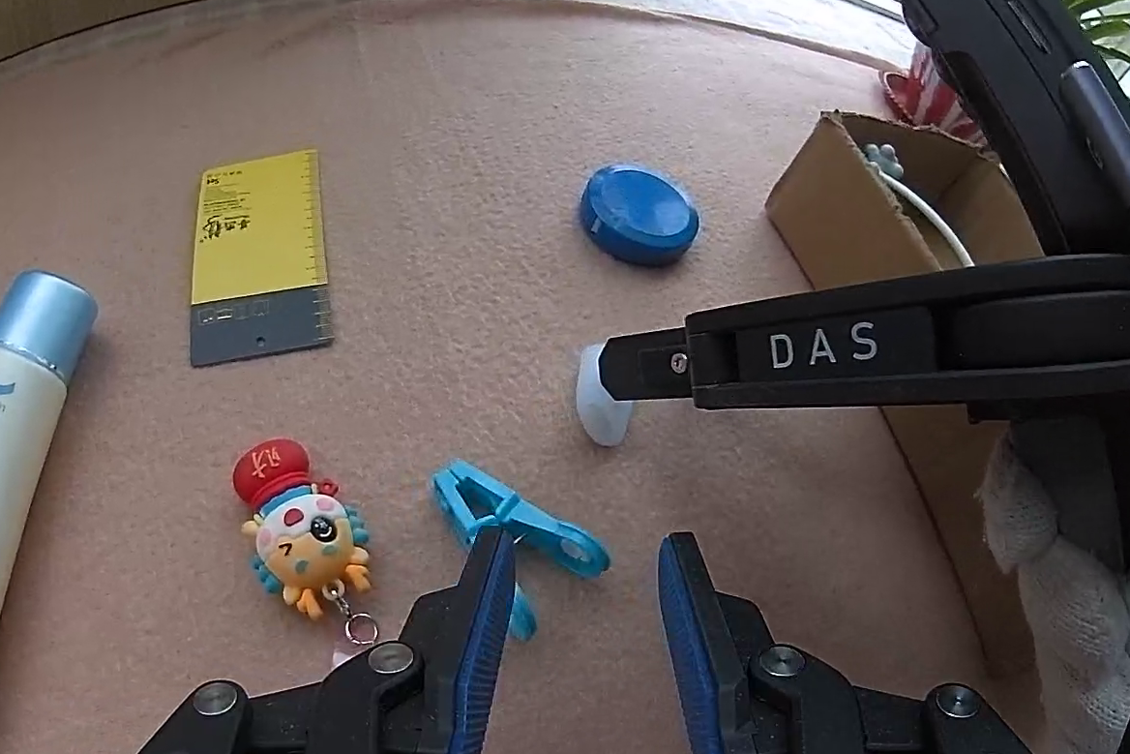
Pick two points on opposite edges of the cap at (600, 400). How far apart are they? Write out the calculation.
Actual span ≈ 2.9 cm
Endpoints: (579, 358), (621, 442)
Span in pixels = √((621 − 579)² + (442 − 358)²) = 94 px
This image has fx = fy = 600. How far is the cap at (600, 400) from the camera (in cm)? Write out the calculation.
Distance = focal length × actual span ÷ span in pixels = 600 × 2.9 ÷ 94 = 18.5 cm
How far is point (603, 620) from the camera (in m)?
0.159
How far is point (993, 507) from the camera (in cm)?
10.1
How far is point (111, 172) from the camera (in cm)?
17.8
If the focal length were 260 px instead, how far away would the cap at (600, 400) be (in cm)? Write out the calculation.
Distance = focal length × actual span ÷ span in pixels = 260 × 2.9 ÷ 94 = 8.0 cm
